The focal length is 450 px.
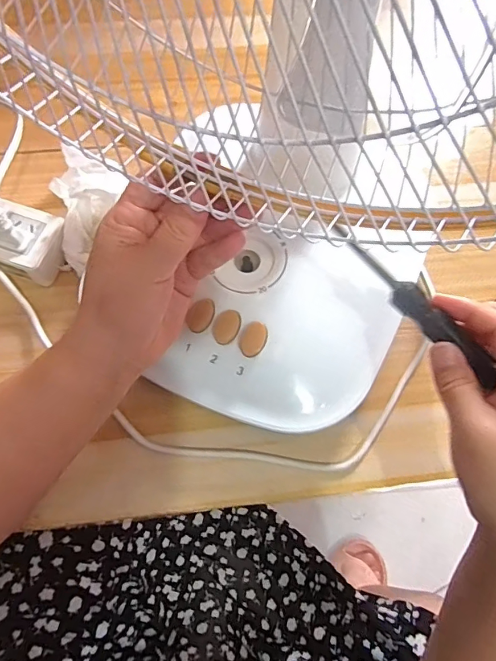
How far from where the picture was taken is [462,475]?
0.788ft

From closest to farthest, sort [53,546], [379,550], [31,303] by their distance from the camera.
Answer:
[53,546] → [31,303] → [379,550]

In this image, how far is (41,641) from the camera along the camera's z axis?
0.325m

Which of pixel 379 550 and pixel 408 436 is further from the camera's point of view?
pixel 379 550

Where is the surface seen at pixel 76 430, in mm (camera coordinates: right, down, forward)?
(-107, 63, 285)

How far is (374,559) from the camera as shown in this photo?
775mm

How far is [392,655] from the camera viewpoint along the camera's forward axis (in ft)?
1.036

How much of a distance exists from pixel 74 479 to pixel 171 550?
0.134 metres

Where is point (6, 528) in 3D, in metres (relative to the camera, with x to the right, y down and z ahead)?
(-0.163, 0.134, 0.309)

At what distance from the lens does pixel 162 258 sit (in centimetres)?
25.1

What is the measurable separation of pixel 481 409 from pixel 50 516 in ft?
0.988

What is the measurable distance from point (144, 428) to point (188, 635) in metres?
0.228

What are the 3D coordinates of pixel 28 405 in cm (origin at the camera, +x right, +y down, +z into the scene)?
(-12.4, 4.3, 25.8)

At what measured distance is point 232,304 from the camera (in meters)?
0.324

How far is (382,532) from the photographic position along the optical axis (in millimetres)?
808

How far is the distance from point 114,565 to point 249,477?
0.431 feet

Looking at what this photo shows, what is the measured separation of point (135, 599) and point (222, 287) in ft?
0.923

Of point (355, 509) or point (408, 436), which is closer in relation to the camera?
point (408, 436)

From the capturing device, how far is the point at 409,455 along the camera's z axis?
13.52 inches

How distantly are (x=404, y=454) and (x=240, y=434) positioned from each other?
128 mm

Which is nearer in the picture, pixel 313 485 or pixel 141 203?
pixel 141 203

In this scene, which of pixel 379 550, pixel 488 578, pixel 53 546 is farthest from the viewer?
pixel 379 550

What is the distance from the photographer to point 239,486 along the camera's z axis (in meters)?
0.342
